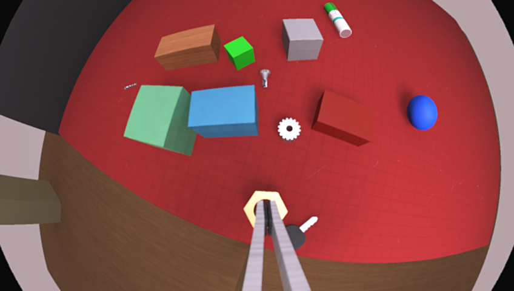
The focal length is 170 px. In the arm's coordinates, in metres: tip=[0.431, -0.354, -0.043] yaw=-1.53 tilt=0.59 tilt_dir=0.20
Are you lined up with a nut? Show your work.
Nut: at (261, 196)
Spot straight below the gripper: (267, 202)
Offset right in the picture: about -0.005 m
Offset up in the picture: about 0.008 m
Picture right, in the arm's axes = (cos(yaw), sin(yaw)) = (cos(-1.53), sin(-1.53)) = (0.041, -0.999)
Picture up, in the arm's axes = (-sin(yaw), cos(yaw)) = (0.999, 0.041)
Move = offset right * picture right + offset up * picture up = -0.005 * (0.041, -0.999) + 0.008 * (0.999, 0.041) = (0.008, 0.005) m
New position = tip + move = (0.431, -0.354) + (0.008, 0.005) = (0.439, -0.349) m
Length of the move = sqrt(0.008^2 + 0.005^2) = 0.009 m
Lined up (within 0.02 m)? 0.009 < 0.02, so yes
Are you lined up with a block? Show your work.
Block: at (224, 112)
Spot straight below the gripper: (267, 202)
Offset right in the picture: about -0.031 m
Offset up in the picture: about 0.074 m
Picture right, in the arm's axes = (cos(yaw), sin(yaw)) = (cos(-1.53), sin(-1.53)) = (0.041, -0.999)
Picture up, in the arm's axes = (-sin(yaw), cos(yaw)) = (0.999, 0.041)
Move = offset right * picture right + offset up * picture up = -0.031 * (0.041, -0.999) + 0.074 * (0.999, 0.041) = (0.073, 0.034) m
New position = tip + move = (0.431, -0.354) + (0.073, 0.034) = (0.504, -0.320) m
Length of the move = sqrt(0.073^2 + 0.034^2) = 0.081 m
Lined up (within 0.02 m)? 0.081 >= 0.02, so no
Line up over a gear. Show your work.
Gear: at (290, 127)
Spot straight below the gripper: (267, 202)
Offset right in the picture: about 0.023 m
Offset up in the picture: about 0.069 m
Picture right, in the arm's axes = (cos(yaw), sin(yaw)) = (cos(-1.53), sin(-1.53)) = (0.041, -0.999)
Picture up, in the arm's axes = (-sin(yaw), cos(yaw)) = (0.999, 0.041)
Move = offset right * picture right + offset up * picture up = 0.023 * (0.041, -0.999) + 0.069 * (0.999, 0.041) = (0.070, -0.020) m
New position = tip + move = (0.431, -0.354) + (0.070, -0.020) = (0.501, -0.374) m
Length of the move = sqrt(0.070^2 + (-0.020)^2) = 0.073 m
Lined up already (within 0.02 m)? 0.073 >= 0.02, so no
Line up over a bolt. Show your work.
Bolt: at (264, 76)
Spot straight below the gripper: (267, 202)
Offset right in the picture: about 0.000 m
Offset up in the picture: about 0.127 m
Picture right, in the arm's axes = (cos(yaw), sin(yaw)) = (cos(-1.53), sin(-1.53)) = (0.041, -0.999)
Picture up, in the arm's axes = (-sin(yaw), cos(yaw)) = (0.999, 0.041)
Move = offset right * picture right + offset up * picture up = 0.000 * (0.041, -0.999) + 0.127 * (0.999, 0.041) = (0.127, 0.005) m
New position = tip + move = (0.431, -0.354) + (0.127, 0.005) = (0.558, -0.349) m
Length of the move = sqrt(0.127^2 + 0.005^2) = 0.127 m
Lined up already (within 0.02 m)? 0.127 >= 0.02, so no
